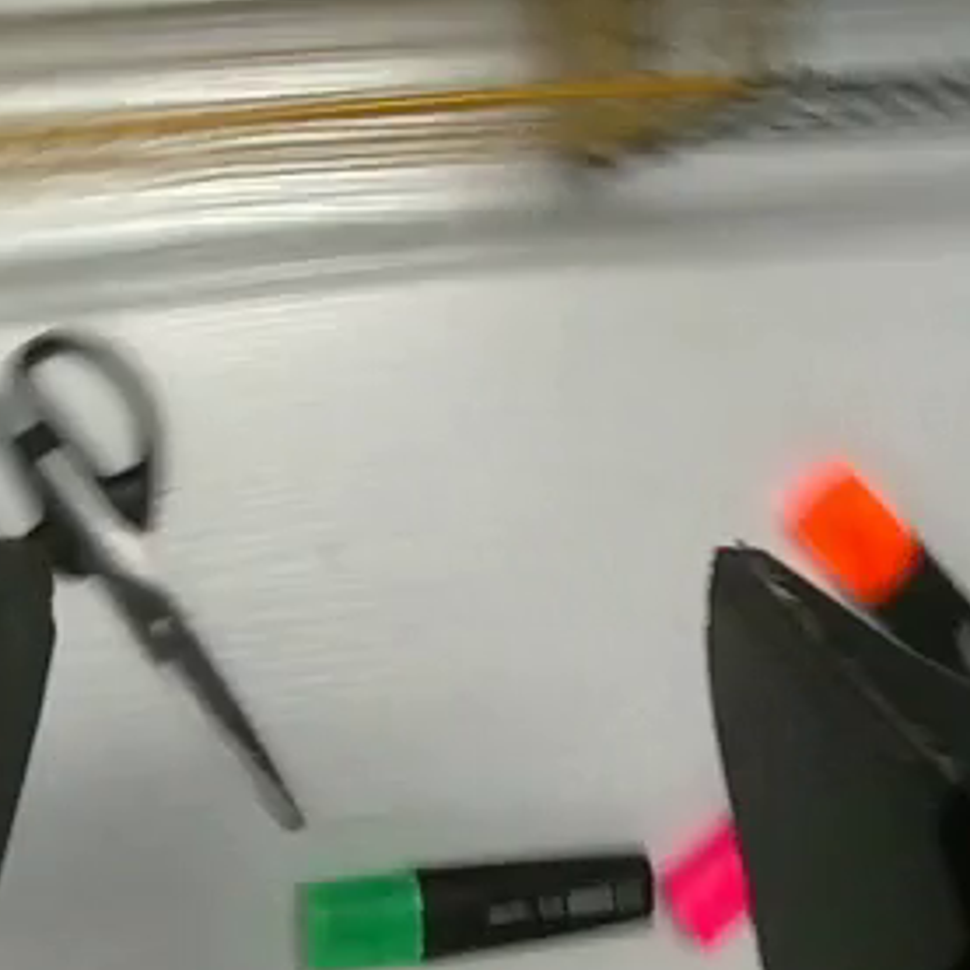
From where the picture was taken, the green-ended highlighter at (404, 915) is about 15.3 inches away.
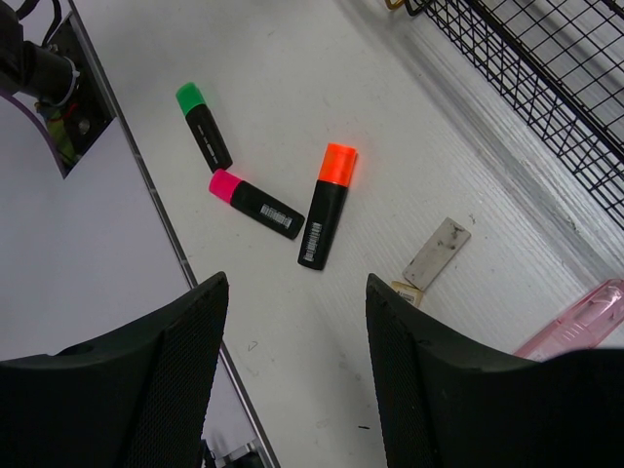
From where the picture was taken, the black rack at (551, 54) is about 10.3 inches away.
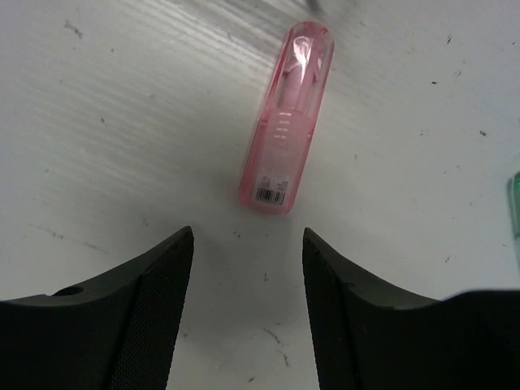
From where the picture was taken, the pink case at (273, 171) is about 5.7 inches away.
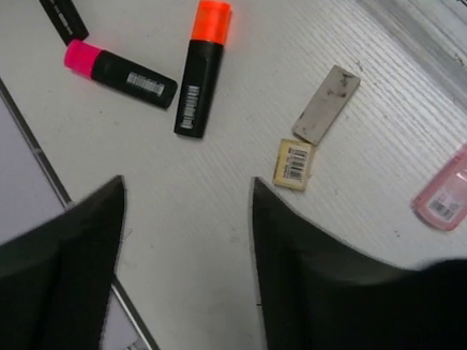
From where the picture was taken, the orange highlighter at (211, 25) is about 12.5 inches away.
